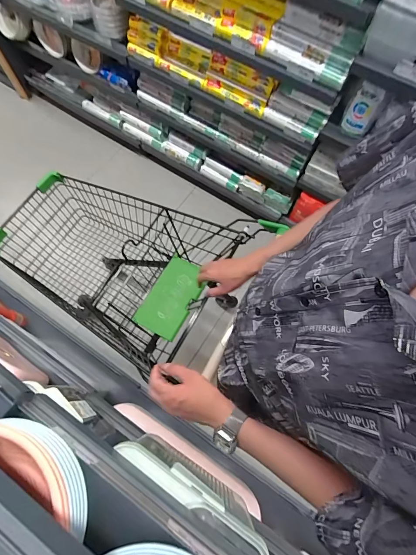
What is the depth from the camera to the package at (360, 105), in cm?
102.7
